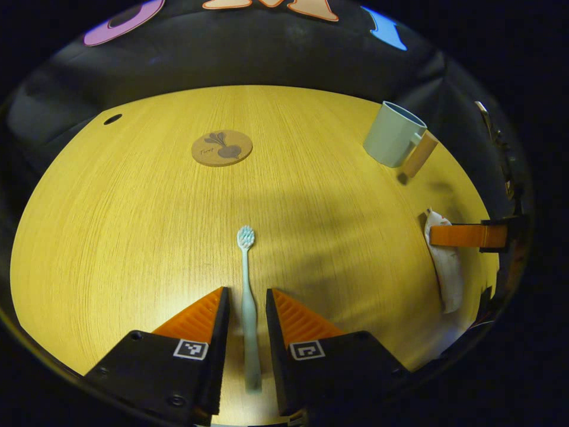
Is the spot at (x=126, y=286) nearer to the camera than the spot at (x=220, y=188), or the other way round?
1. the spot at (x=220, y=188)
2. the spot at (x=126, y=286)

2. the spot at (x=126, y=286)

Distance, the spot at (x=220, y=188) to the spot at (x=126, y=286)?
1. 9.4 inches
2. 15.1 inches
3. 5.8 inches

3. 5.8 inches

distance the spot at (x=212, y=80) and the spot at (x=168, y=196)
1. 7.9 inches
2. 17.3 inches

2. 17.3 inches

